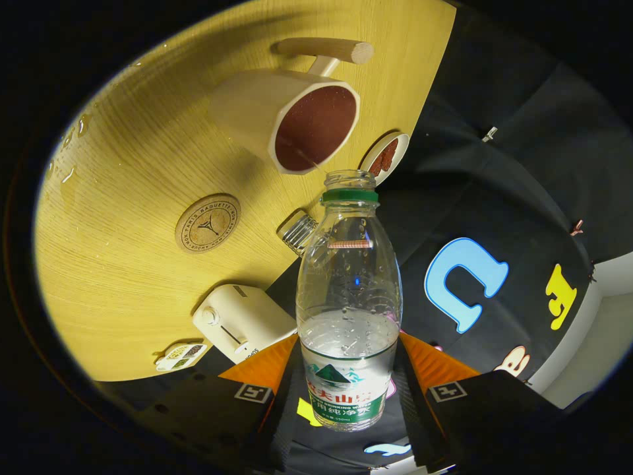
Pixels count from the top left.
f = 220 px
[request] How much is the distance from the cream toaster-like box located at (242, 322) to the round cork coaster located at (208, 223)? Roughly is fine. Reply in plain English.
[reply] About 19 centimetres, straight-line.
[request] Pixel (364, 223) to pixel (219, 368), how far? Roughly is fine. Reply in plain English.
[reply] It's about 91 centimetres.
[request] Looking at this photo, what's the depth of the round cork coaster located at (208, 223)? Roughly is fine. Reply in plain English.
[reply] Around 24 centimetres.
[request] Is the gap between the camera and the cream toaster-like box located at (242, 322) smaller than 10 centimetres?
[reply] nope
